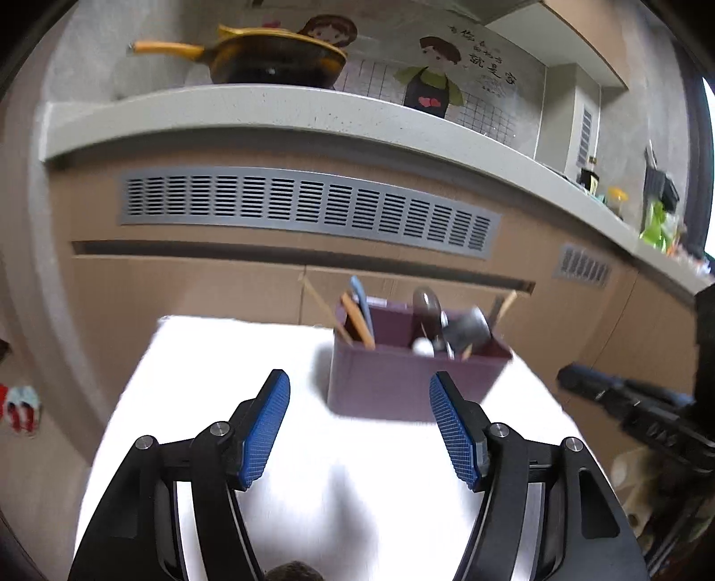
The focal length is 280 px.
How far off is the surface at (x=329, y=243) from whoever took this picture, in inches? about 14.6 inches
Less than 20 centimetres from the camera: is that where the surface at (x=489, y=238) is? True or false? false
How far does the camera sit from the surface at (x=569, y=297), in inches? about 20.4 inches
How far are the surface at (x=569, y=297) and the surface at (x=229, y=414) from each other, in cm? about 70.8 centimetres
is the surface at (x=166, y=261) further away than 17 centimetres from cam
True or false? true
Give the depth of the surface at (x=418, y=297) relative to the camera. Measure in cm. about 30.7 centimetres
